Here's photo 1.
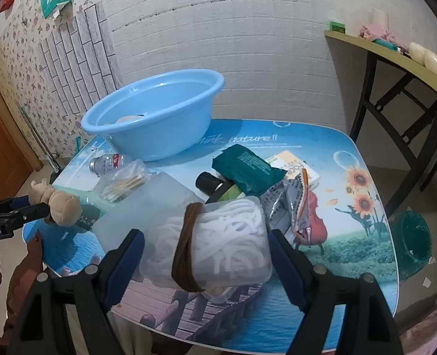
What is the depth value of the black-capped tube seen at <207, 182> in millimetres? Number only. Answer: 214
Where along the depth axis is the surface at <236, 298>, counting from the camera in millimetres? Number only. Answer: 139
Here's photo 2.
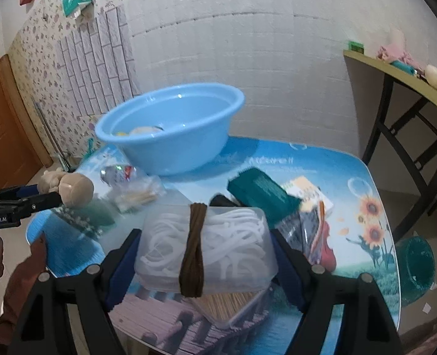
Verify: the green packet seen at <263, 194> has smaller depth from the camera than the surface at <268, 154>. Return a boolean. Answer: true
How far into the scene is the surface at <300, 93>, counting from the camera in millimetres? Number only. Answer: 643
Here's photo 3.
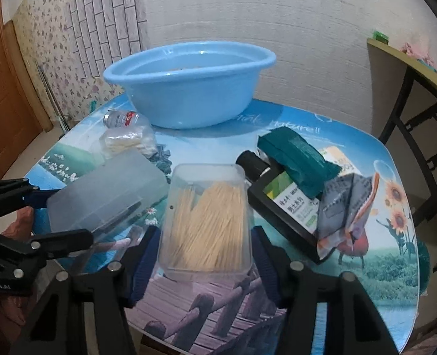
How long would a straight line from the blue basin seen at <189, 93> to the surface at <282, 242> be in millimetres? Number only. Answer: 169
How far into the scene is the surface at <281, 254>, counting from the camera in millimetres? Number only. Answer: 87
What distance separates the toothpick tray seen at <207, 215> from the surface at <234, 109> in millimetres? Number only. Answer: 156
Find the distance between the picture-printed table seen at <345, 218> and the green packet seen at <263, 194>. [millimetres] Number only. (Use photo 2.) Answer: 122
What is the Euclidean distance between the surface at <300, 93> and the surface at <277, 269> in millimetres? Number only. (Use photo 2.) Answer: 736
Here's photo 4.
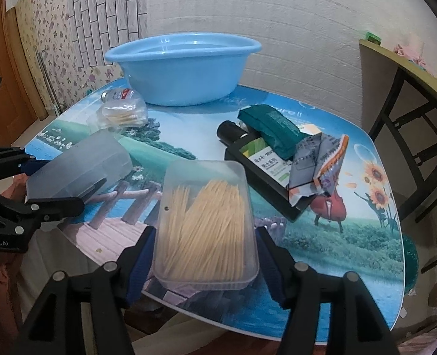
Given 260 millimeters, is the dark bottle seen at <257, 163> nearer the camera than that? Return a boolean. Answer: true
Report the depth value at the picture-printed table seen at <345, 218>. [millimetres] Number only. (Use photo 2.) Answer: 199
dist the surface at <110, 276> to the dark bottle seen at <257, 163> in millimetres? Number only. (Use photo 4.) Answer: 135
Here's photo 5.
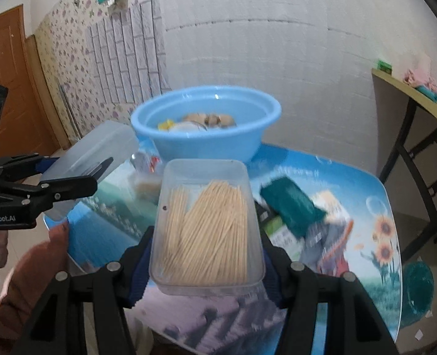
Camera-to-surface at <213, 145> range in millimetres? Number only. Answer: 236
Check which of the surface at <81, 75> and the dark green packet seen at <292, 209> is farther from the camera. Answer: surface at <81, 75>
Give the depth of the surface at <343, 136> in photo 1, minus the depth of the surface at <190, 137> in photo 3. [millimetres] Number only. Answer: 60
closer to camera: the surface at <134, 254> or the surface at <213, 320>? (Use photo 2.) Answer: surface at <134, 254>
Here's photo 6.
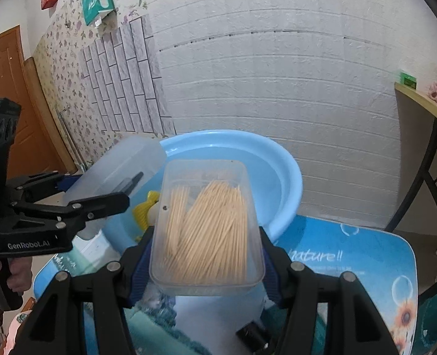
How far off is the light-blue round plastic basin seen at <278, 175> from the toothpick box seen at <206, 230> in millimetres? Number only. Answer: 157
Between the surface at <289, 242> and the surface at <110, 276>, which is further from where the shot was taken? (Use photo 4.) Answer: surface at <289, 242>
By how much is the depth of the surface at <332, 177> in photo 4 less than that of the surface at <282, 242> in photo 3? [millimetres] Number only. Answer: 22
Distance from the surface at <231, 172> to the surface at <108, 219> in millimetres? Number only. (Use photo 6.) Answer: 133
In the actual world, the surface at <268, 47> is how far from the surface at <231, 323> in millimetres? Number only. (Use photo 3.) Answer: 765
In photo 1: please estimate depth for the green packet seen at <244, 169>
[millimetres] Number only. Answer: 206
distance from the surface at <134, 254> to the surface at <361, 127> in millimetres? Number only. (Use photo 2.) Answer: 914
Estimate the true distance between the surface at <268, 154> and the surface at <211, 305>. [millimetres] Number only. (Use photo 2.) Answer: 251
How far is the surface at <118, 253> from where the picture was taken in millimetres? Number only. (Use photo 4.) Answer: 119
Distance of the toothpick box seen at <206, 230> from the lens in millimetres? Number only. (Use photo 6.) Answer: 107
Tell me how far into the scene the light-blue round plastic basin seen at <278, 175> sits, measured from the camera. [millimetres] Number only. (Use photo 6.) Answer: 236
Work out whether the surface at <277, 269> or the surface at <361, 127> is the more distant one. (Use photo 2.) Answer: surface at <361, 127>
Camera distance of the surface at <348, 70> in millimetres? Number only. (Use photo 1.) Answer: 541
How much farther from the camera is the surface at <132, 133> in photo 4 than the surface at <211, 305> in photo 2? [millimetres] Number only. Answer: 81
